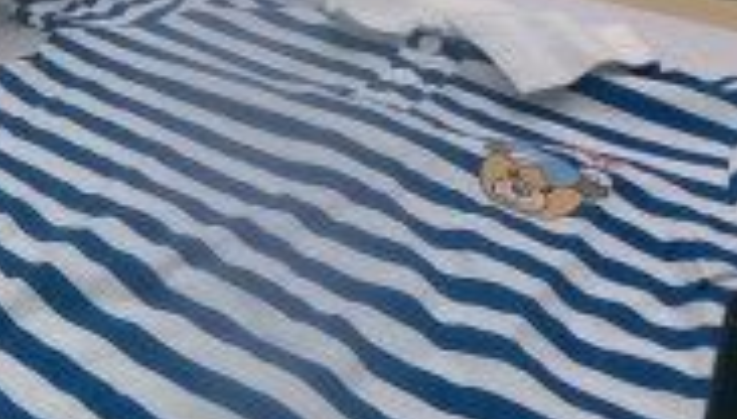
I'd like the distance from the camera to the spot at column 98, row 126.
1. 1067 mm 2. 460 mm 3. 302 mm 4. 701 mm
3. 302 mm
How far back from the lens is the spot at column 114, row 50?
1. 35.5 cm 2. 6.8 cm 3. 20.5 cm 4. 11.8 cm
1. 35.5 cm
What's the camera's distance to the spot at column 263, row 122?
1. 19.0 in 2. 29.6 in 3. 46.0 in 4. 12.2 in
4. 12.2 in
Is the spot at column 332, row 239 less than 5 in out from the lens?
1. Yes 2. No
2. No
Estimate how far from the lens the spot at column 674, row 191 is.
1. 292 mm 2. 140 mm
1. 292 mm
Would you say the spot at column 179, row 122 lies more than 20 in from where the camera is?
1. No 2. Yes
1. No
